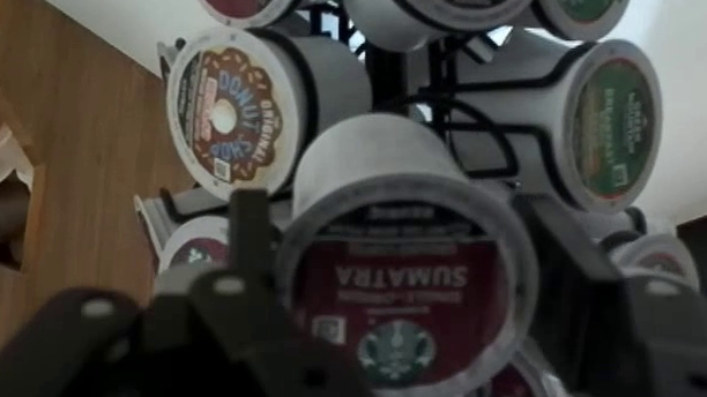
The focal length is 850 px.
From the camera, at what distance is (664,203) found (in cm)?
64.5

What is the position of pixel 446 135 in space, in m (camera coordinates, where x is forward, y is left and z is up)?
(0.250, -0.026, 0.018)

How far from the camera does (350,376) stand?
98 mm

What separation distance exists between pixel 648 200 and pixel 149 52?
15.05 inches

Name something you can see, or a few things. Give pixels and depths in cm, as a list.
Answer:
- small white container (378, 160): 15.4 cm
- wooden organizer (96, 79): 41.0 cm

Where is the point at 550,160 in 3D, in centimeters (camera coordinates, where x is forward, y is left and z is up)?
(24.3, -5.3, 1.1)

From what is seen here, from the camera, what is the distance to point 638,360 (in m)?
0.106

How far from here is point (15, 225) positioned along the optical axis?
0.451 meters

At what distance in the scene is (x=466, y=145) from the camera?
0.815 ft

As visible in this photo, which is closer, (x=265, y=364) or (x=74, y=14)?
(x=265, y=364)

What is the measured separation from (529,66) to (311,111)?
0.068 m

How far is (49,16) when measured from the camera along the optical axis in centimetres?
38.2

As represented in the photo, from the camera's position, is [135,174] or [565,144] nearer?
[565,144]

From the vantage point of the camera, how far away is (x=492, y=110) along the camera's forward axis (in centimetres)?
25.0

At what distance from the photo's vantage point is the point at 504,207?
0.505 ft

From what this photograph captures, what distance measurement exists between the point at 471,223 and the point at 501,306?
0.053 feet

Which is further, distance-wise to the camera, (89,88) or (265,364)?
(89,88)

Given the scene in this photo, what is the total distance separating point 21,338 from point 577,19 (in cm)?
20.7
